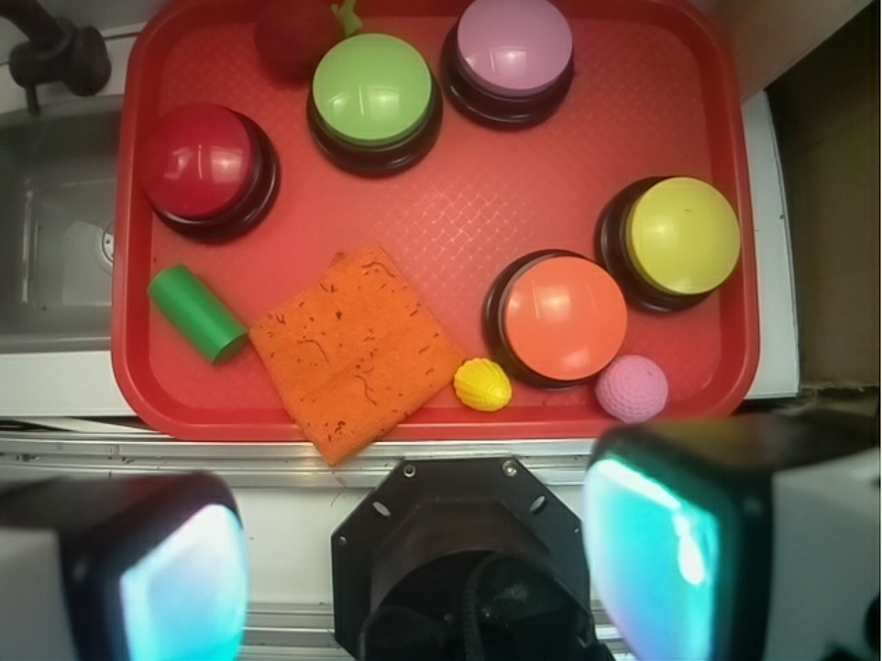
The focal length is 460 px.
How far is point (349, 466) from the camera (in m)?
0.28
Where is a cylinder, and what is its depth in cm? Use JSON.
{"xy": [197, 313], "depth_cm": 26.1}
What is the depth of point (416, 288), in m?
0.29
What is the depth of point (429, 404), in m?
0.28
